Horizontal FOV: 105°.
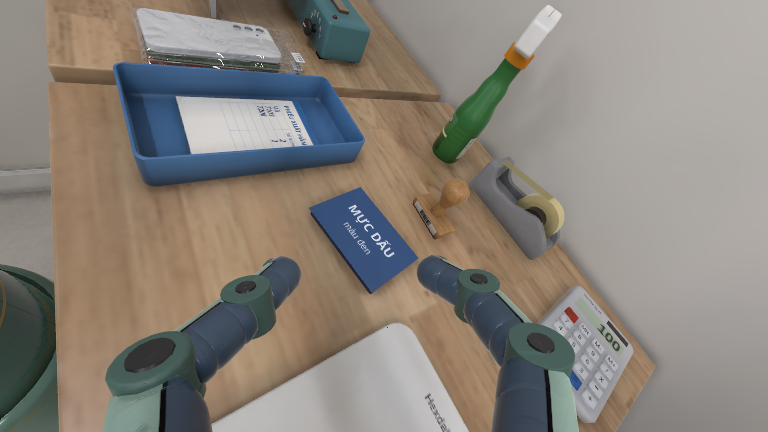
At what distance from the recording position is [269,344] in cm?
24.0

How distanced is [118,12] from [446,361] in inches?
22.82

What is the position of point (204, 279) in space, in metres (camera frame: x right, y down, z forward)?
(-0.150, 0.053, 0.248)

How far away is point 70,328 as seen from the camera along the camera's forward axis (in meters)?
0.199

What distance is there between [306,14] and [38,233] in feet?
3.653

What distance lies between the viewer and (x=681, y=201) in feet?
1.200

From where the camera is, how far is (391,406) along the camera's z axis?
0.234 metres

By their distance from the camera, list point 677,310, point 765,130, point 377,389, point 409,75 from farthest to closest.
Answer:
1. point 409,75
2. point 677,310
3. point 765,130
4. point 377,389

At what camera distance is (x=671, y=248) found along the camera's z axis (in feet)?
1.250

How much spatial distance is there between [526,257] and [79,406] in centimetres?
47.2

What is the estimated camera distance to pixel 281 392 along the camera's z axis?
211 mm

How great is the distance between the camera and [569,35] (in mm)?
429

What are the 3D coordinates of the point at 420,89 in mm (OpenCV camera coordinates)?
(74, -256, 601)

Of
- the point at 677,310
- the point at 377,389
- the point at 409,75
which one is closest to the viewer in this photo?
the point at 377,389

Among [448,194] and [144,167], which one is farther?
[448,194]

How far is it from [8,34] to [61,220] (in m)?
0.858

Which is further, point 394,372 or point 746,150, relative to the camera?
point 746,150

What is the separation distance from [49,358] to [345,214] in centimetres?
53.1

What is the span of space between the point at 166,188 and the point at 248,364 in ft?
0.588

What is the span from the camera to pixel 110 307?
21.4cm

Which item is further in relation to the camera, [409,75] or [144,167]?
[409,75]

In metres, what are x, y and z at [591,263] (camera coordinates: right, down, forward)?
(0.320, 0.073, 0.459)

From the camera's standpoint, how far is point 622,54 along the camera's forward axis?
1.265 ft
